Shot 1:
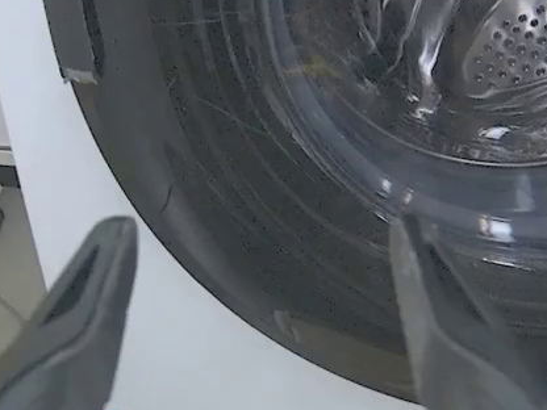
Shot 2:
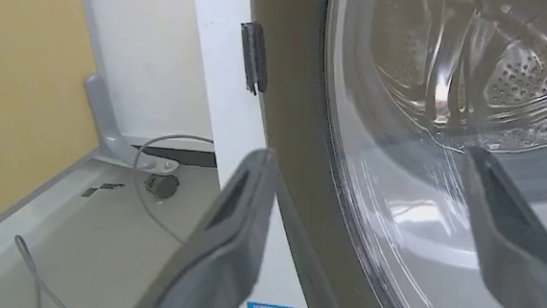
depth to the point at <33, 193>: 1.037 m
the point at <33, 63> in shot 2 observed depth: 0.984 m
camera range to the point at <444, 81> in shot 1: 0.374 m
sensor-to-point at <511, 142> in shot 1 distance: 0.382 m
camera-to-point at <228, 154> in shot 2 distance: 0.506 m
